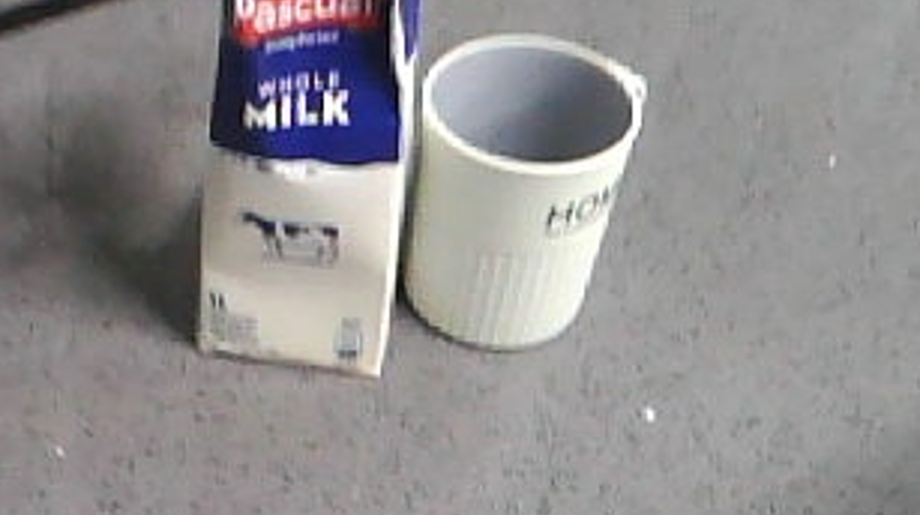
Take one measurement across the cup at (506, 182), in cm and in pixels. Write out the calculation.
Actual span ≈ 12.3 cm
Endpoints: (455, 336), (554, 40)
Apparent span = sqrt((554 - 455)^2 + (336 - 40)^2) = 312 px
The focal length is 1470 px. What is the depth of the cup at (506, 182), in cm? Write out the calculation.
Depth = focal length * actual span / apparent span = 1470 * 12.3 / 312 = 58.0 cm
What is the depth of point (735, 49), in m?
0.740
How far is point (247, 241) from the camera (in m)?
0.539
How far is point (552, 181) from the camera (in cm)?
53.2
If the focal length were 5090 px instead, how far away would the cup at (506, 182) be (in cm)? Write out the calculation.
Depth = focal length * actual span / apparent span = 5090 * 12.3 / 312 = 200.7 cm
